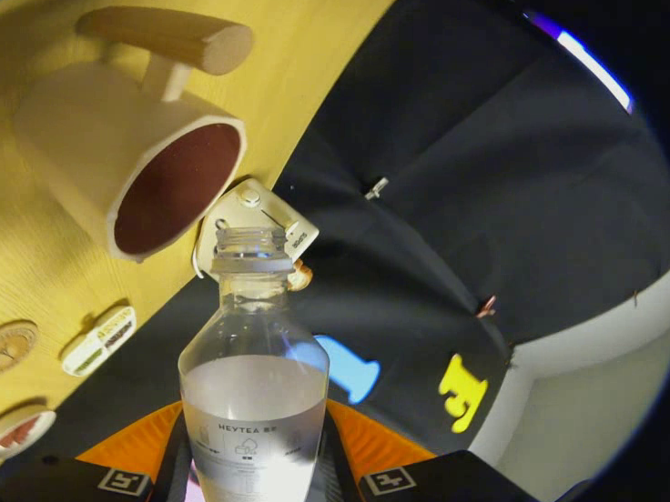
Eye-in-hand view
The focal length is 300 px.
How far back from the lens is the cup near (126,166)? Roughly 6.0 cm.
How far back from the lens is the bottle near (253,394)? Roughly 8.6 cm.
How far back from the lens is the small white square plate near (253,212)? Roughly 44.0 cm.
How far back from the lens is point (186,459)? Roughly 7.9 cm.
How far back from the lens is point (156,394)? Roughly 52.3 cm.
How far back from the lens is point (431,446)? Roughly 85.7 cm.
